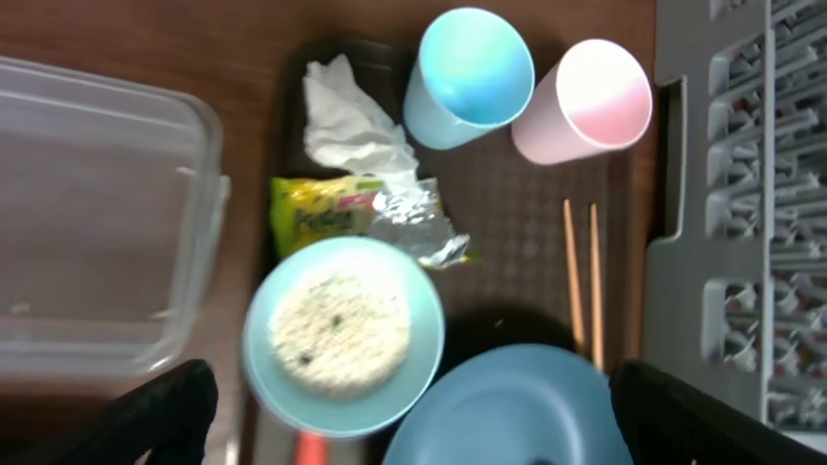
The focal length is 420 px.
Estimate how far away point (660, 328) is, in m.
0.351
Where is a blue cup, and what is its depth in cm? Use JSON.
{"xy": [472, 76], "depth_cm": 30.9}
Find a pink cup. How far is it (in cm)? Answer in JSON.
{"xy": [584, 118], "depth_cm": 32.7}
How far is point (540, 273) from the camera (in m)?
0.346
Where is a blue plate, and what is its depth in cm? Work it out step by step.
Position in the image: (334, 419)
Edge pixels: (318, 433), (369, 239)
Span in pixels = √((369 - 318)² + (433 - 239)²) = 201 px
Physical span ≈ 11.8 cm
Distance = focal length · physical span / span in pixels = 420 · 11.8 / 201 = 24.7 cm
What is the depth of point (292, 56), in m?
0.312
